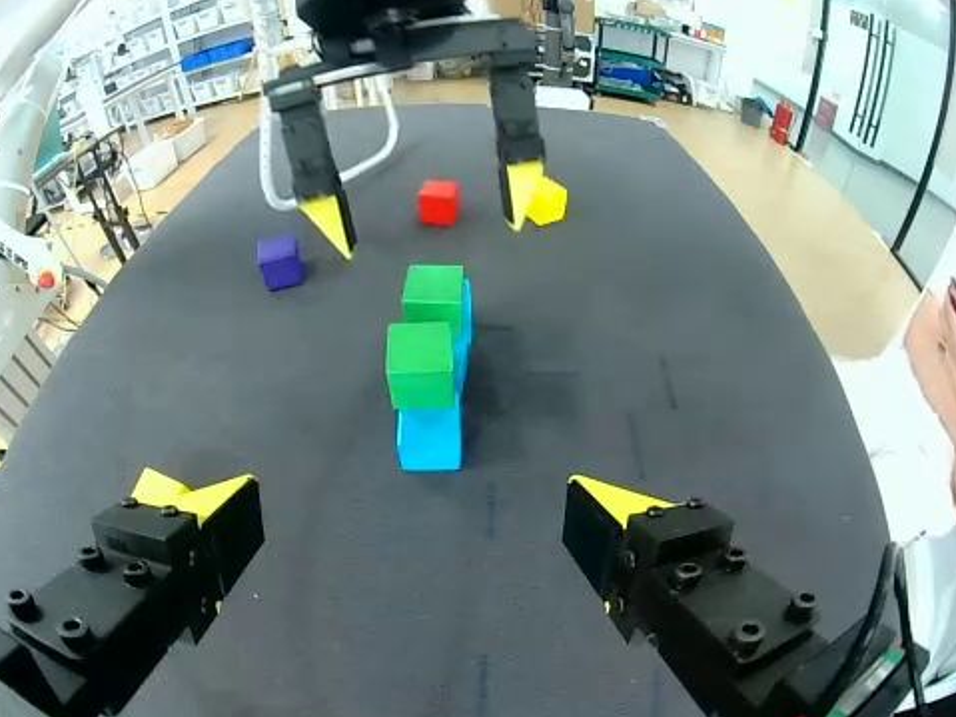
<question>In a mirrored copy of this image, which would be further left, the red cube near (440, 194) or the purple cube near (280, 260)?
1: the red cube
2: the purple cube</question>
<answer>1</answer>
<question>Calling sorted(objects, key=lambda o: o.y) on pixel coordinates with y pointing down, which is first, the red cube near (440, 194) or the blue cube near (430, 434)?
1: the blue cube
2: the red cube</question>
<answer>2</answer>
<question>If the purple cube near (280, 260) were pushed directly toward the centre of the photo, which way would it move in the image, left or right?
1: left
2: right</question>
<answer>2</answer>
<question>If detections are sorted by top-left-origin y in descending order, which comes first, the green cube near (418, 358) or the red cube near (440, 194)?
1: the red cube
2: the green cube</question>
<answer>2</answer>
<question>If a ripple spread out evenly in all directions from the camera, which object would it pass second, the blue cube near (430, 434) or the purple cube near (280, 260)?
1: the blue cube
2: the purple cube</question>
<answer>2</answer>
